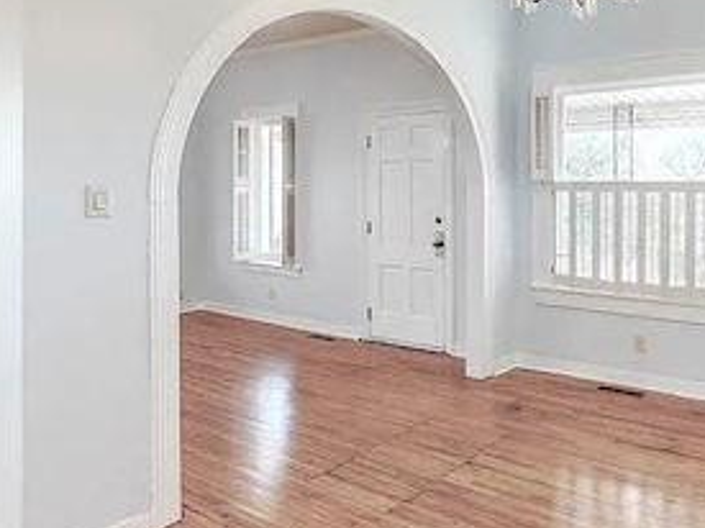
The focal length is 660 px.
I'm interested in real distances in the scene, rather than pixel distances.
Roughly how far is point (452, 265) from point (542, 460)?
2.23 meters

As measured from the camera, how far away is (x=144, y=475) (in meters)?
2.92

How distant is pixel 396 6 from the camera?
3.69 m

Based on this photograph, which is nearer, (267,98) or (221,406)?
(221,406)

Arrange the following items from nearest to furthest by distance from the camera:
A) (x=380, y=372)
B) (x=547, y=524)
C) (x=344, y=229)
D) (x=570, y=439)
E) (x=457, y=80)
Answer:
(x=547, y=524)
(x=570, y=439)
(x=457, y=80)
(x=380, y=372)
(x=344, y=229)

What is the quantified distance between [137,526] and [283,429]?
123 cm

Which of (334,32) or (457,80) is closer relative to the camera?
(457,80)

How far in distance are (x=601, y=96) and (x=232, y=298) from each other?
15.0 feet

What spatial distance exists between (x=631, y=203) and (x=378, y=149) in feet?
7.95

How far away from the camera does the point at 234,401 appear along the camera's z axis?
15.3ft

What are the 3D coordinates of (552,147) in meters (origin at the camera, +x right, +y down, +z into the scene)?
(1.40, -0.81, 4.35)

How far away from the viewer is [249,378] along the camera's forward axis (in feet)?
16.9

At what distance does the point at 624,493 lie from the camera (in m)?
2.86

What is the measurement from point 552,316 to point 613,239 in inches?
29.7

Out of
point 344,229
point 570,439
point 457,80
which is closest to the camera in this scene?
point 570,439

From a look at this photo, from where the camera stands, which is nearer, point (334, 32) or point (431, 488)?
point (431, 488)

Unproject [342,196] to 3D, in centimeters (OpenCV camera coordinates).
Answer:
(-4, -64, 620)

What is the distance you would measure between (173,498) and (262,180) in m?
4.52

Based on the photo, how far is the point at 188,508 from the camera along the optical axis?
3150 millimetres

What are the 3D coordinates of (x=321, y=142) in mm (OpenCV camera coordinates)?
(-233, -1160, 6323)

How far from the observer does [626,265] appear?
13.7 feet

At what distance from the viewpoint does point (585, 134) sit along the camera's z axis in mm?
4282

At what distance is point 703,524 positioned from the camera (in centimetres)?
252
